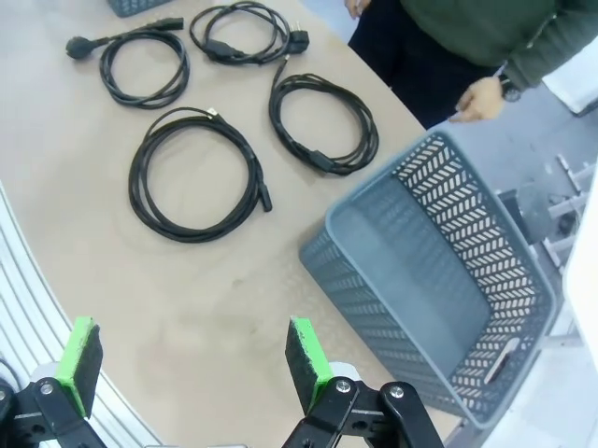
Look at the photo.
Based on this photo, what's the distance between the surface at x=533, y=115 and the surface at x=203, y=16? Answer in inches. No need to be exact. roughly 109 in
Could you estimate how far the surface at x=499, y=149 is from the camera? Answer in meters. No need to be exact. Maybe 1.89 m.
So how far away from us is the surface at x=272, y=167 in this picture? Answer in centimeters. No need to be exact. Roughly 44 cm.
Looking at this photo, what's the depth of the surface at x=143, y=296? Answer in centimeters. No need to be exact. Depth: 35 cm.
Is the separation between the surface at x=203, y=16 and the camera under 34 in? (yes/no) yes
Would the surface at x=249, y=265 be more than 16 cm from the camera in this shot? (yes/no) yes
